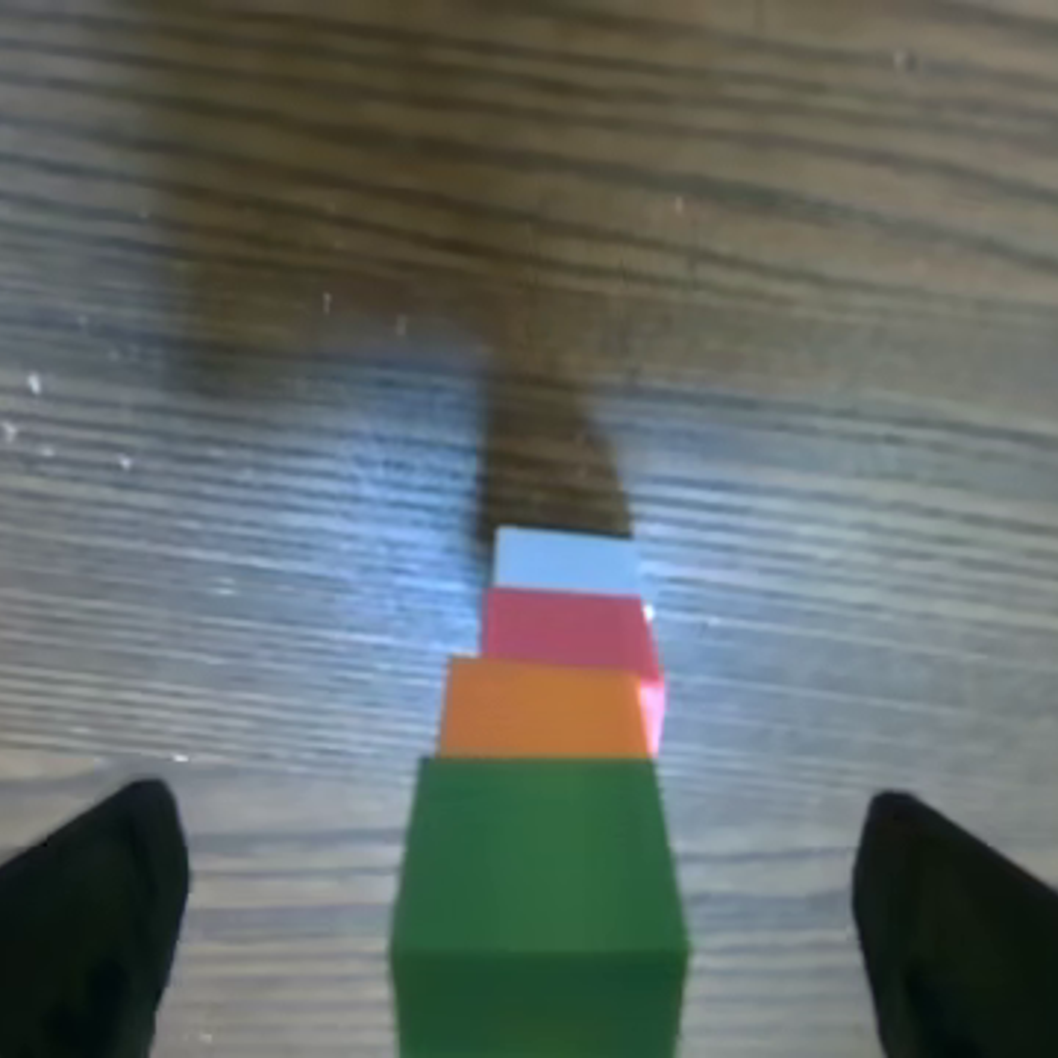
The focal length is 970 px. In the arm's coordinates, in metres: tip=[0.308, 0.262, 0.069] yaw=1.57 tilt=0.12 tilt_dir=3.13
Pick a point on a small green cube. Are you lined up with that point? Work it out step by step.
Small green cube: at (539, 927)
Spot straight below the gripper: (515, 834)
Gap right in the image: about 0.002 m
Gap up in the image: about 0.003 m
Image right, in the arm's axes = (cos(yaw), sin(yaw)) = (cos(1.57), sin(1.57)) = (0.001, 1.000)
Image up, in the arm's axes = (-sin(yaw), cos(yaw)) = (-1.000, 0.001)
Move = gap right * image right + gap up * image up = 0.002 * (0.001, 1.000) + 0.003 * (-1.000, 0.001) = (-0.003, 0.002) m
Target = tip + move = (0.308, 0.262) + (-0.003, 0.002) = (0.305, 0.264) m
Length of the move = sqrt((-0.003)^2 + 0.002^2) = 0.004 m
Lined up (within 0.02 m)? 0.004 < 0.02, so yes
